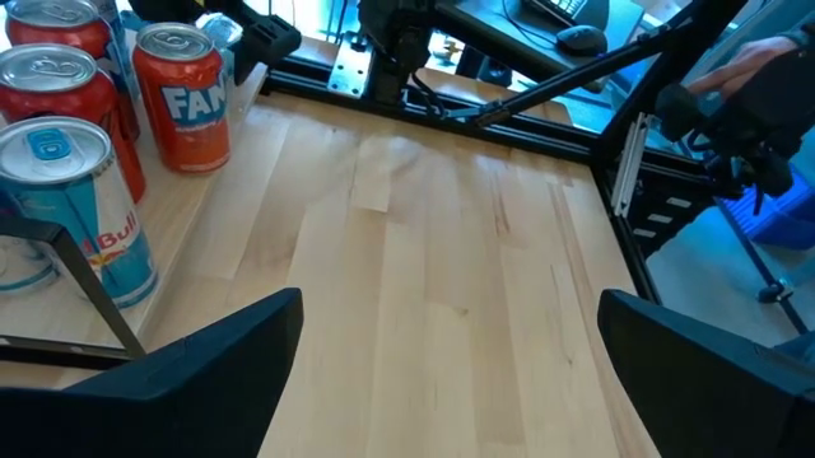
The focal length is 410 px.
How much should the end effector move right or left, up or down, and forward or back to get to the red can at (55, 83)?
23.7 centimeters to the left, then 5.7 centimeters up, then 17.9 centimeters forward.
